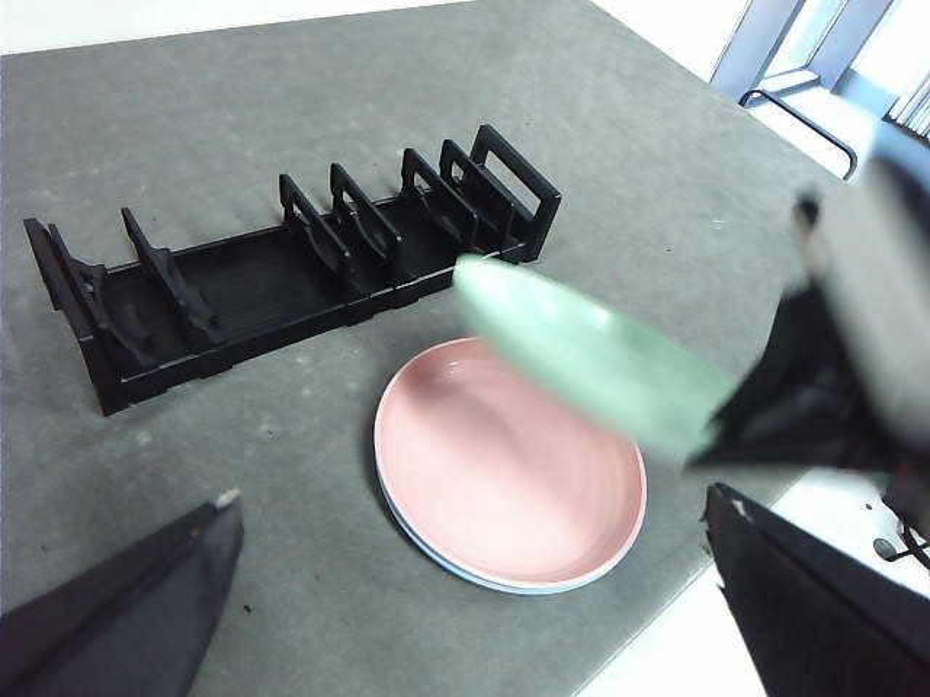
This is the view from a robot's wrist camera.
Operator: Which way should a virtual pan shift the view, right or left, so that the black plate rack at (163,320) drifts toward the centre?
Robot: left
Operator: Is the strip of image to the left of the black plate rack at (163,320) narrower than the strip to its right?
Robot: yes
